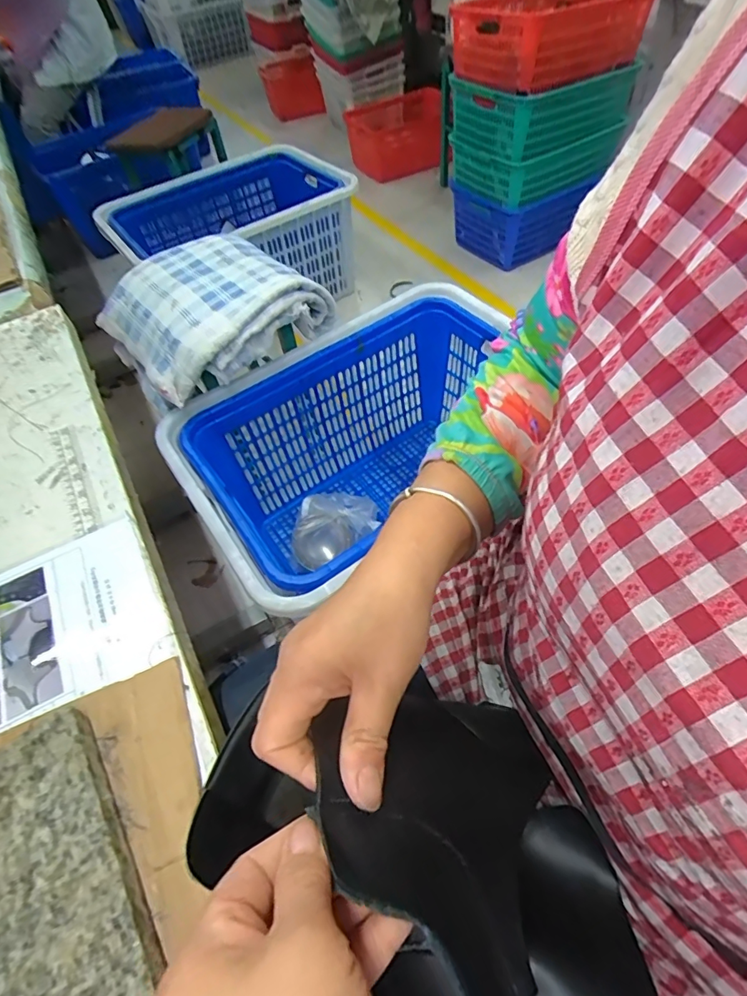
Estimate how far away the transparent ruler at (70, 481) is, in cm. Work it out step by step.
Edge pixels: (48, 433), (82, 536)
True size ~ 10.9 cm
Size in the image = sqrt((82 - 48)**2 + (536 - 433)**2) = 108 px
Focal length ~ 480 px
Depth = focal length * true size / size in the image = 480 * 10.9 / 108 = 48.4 cm
